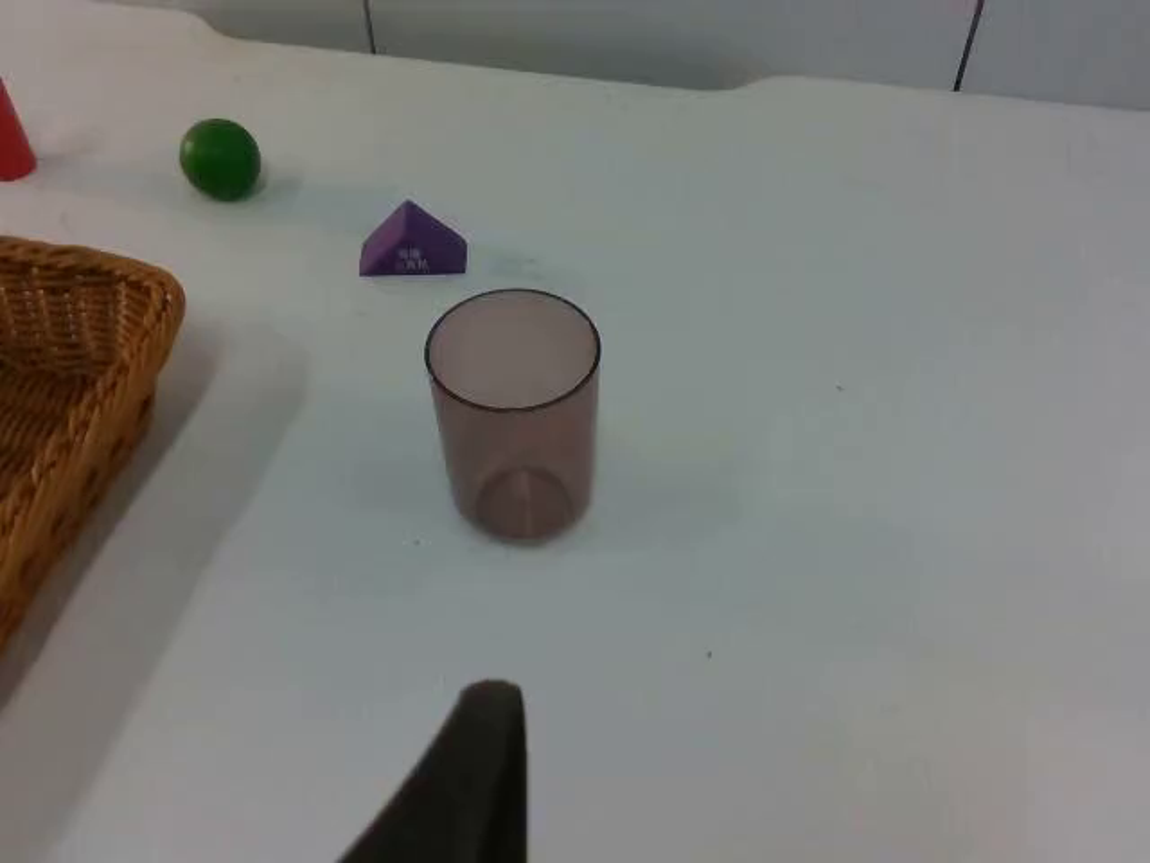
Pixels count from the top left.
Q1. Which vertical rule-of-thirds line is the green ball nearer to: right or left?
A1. left

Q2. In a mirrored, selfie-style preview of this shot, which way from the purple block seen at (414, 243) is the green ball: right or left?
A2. right

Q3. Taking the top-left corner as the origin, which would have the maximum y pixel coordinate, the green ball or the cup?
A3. the cup

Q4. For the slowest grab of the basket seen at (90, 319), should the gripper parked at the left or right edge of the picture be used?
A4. right

